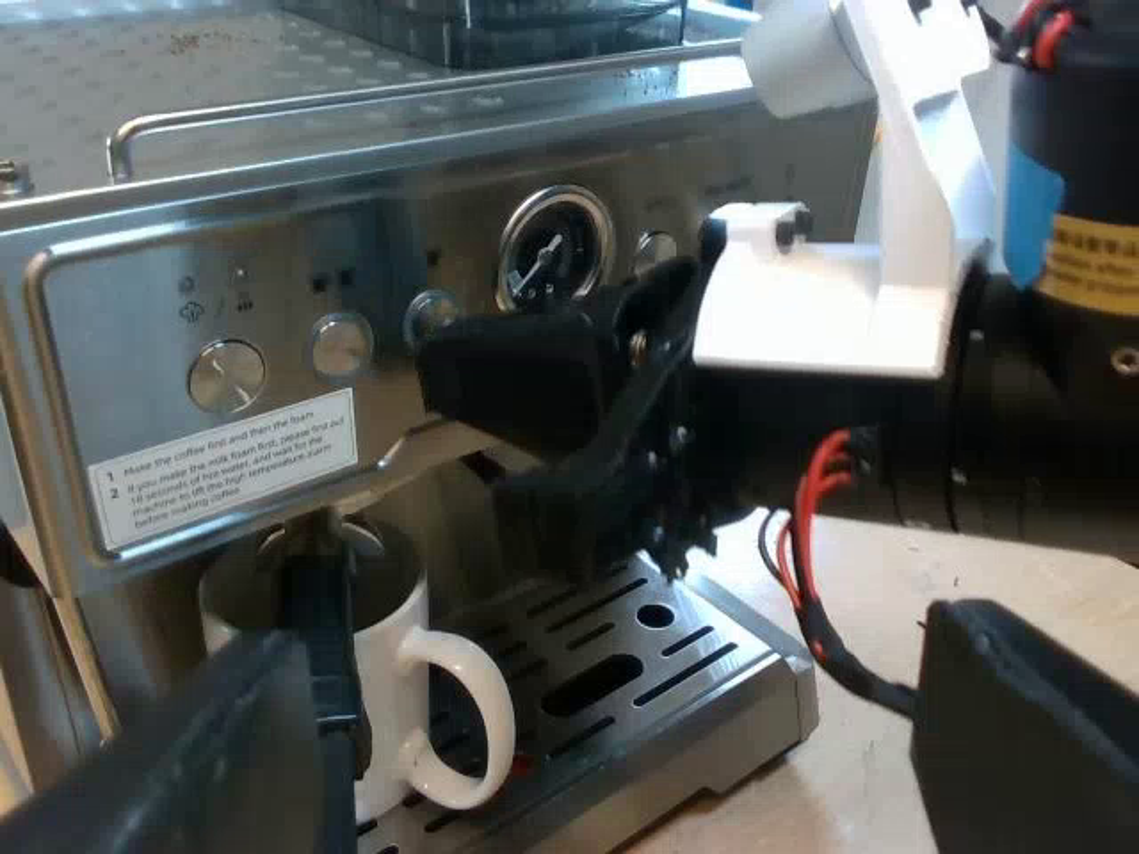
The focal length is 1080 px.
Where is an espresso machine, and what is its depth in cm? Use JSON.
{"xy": [161, 303], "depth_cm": 24.5}
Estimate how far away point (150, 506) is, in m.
0.266
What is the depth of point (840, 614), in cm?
63.0
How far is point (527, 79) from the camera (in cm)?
31.1
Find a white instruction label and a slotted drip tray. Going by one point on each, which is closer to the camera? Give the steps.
White instruction label: at (223, 472), depth: about 27.5 cm
Slotted drip tray: at (712, 668), depth: about 49.8 cm
Depths: 27.5 < 49.8
Closer to the camera: white instruction label
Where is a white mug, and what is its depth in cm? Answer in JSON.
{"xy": [388, 623], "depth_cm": 37.4}
